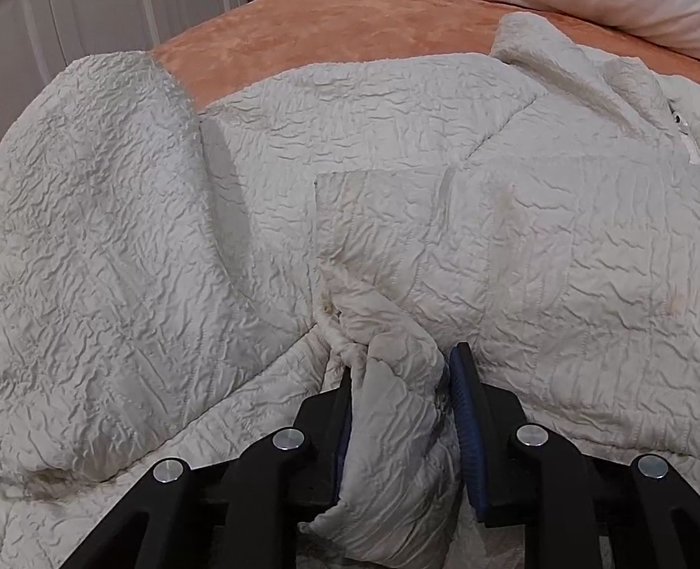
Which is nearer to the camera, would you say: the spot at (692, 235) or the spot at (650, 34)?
The spot at (692, 235).
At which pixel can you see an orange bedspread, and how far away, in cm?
(343, 29), 35.1 cm
